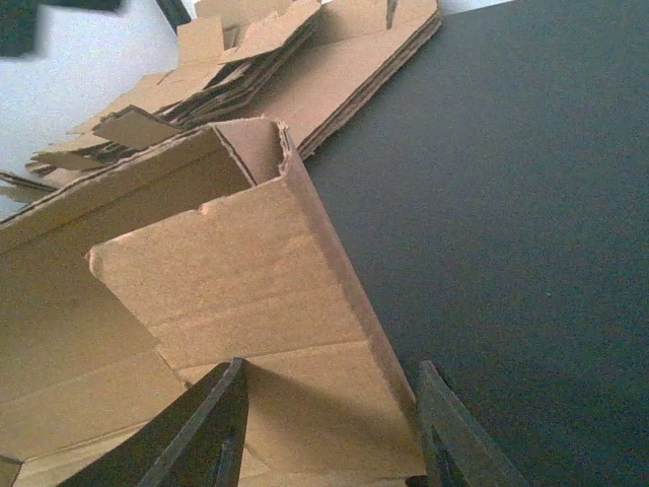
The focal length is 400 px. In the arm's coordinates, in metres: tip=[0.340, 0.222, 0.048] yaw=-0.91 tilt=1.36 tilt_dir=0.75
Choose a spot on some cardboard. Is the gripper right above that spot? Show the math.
Cardboard: at (260, 288)
Where the gripper would land: (332, 382)
Gap right in the image ≈ -0.002 m
Gap up in the image ≈ 0.001 m
Image right, in the arm's axes = (cos(yaw), sin(yaw)) = (cos(-0.91), sin(-0.91)) = (0.614, -0.790)
Image up, in the arm's axes = (-sin(yaw), cos(yaw)) = (0.790, 0.614)
Move = gap right × image right + gap up × image up = -0.002 × (0.614, -0.790) + 0.001 × (0.790, 0.614) = (0.000, 0.002) m
Target = tip + move = (0.340, 0.222) + (0.000, 0.002) = (0.340, 0.224) m
Length of the move = √(0.000² + 0.002²) = 0.002 m
Lined up (within 0.02 m)? 0.002 < 0.02, so yes
